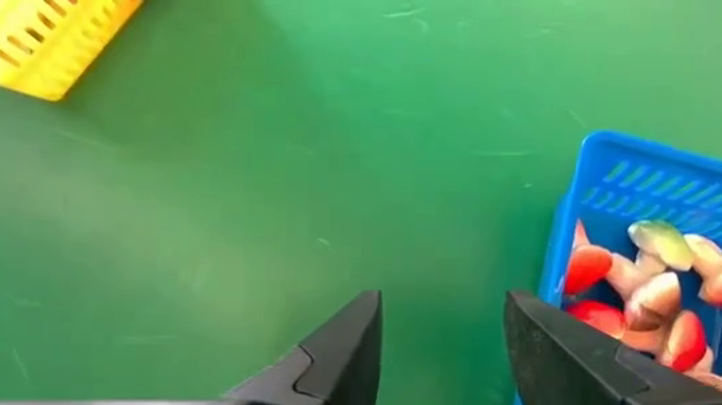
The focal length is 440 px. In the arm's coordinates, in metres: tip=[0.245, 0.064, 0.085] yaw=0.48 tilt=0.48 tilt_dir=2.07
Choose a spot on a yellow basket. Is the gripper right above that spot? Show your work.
Yellow basket: at (48, 35)
Where the gripper would land: (436, 306)
Offset right in the image ≈ -0.163 m
Offset up in the image ≈ 0.113 m
Image right, in the arm's axes = (cos(yaw), sin(yaw)) = (cos(0.48), sin(0.48)) = (0.887, 0.462)
Image up, in the arm's axes = (-sin(yaw), cos(yaw)) = (-0.462, 0.887)
Move = offset right * image right + offset up * image up = -0.163 * (0.887, 0.462) + 0.113 * (-0.462, 0.887) = (-0.197, 0.025) m
Goal = tip + move = (0.245, 0.064) + (-0.197, 0.025) = (0.048, 0.089) m
Distance to move = sqrt((-0.197)^2 + 0.025^2) = 0.199 m
Lined up (within 0.02 m)? 0.199 >= 0.02, so no
